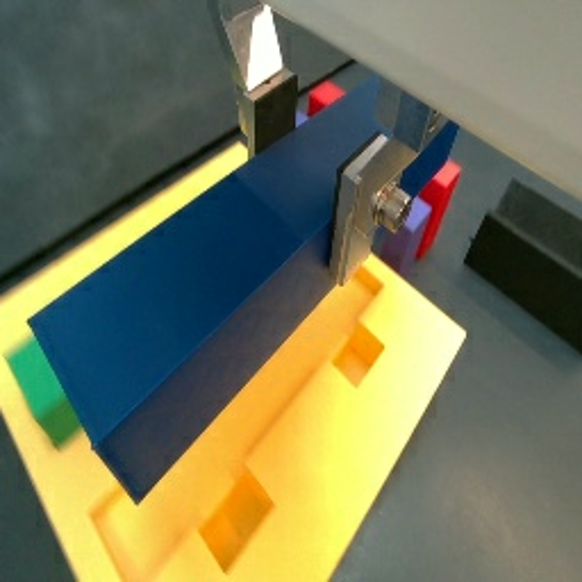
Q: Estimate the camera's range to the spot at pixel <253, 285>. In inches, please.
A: I'd estimate 4.1 inches.
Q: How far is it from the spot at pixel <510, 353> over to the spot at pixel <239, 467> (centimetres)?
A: Somewhere around 24.0 centimetres.
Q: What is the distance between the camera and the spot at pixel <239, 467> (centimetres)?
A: Estimated at 19.6 centimetres.
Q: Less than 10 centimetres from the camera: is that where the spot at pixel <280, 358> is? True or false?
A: False
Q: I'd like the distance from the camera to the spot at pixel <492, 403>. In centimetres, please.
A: Maybe 27.3 centimetres.
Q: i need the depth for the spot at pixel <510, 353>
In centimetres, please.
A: Looks like 29.7 centimetres.
